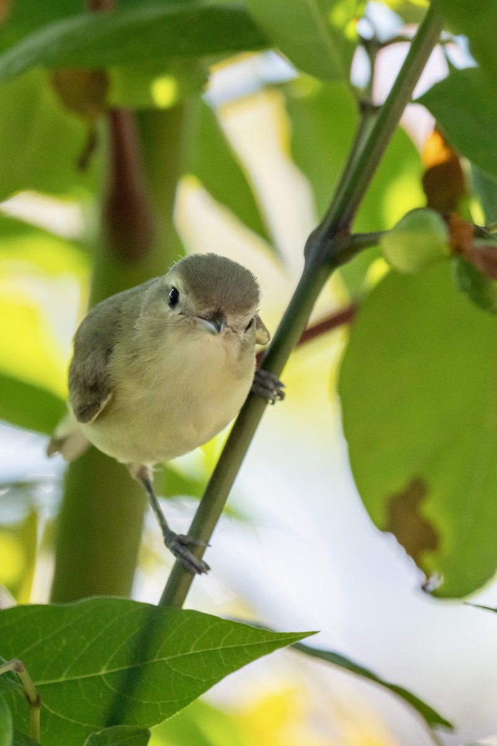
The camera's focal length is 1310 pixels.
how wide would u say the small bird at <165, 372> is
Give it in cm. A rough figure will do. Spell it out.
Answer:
six centimetres
